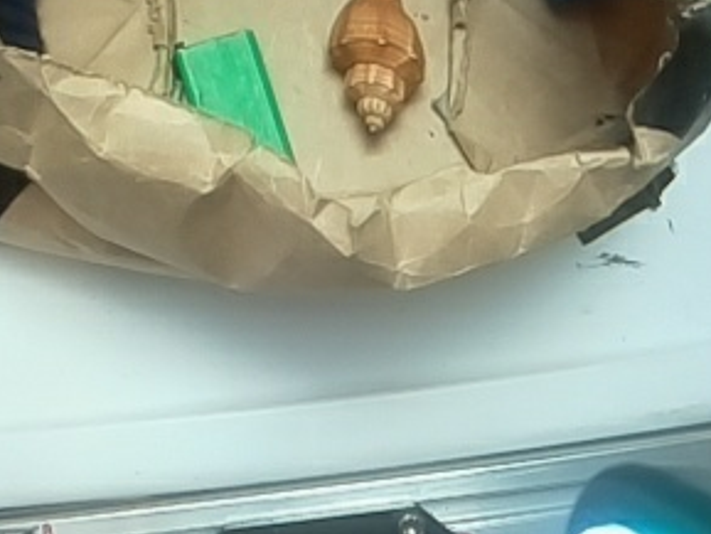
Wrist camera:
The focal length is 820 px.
> Which of these is closer to the viewer: the shell seen at column 375, row 38 or the crumpled paper wall seen at column 225, row 205?
(A) the crumpled paper wall (B) the shell
(A)
> Is the camera closer to the point at column 205, row 131 than to the point at column 38, row 323?
(A) No (B) Yes
(B)
> distance camera the point at column 126, row 185
(A) 0.167 m (B) 0.753 m (C) 0.078 m (D) 0.354 m
(A)
> Is the point at column 114, row 338 more than 0.12 m from where the picture was taken?
(A) No (B) Yes
(B)
> Measure how far the crumpled paper wall seen at column 225, row 205 and the shell seen at column 375, row 38 are from each other.
(A) 0.031 m (B) 0.110 m (C) 0.016 m (D) 0.058 m
(B)
> Work out how far the point at column 247, row 419 is from the camera's viewpoint.
(A) 0.178 m (B) 0.265 m
(B)
> What is the distance between the camera and the point at column 207, row 527?
(A) 0.538 m (B) 0.265 m
(B)
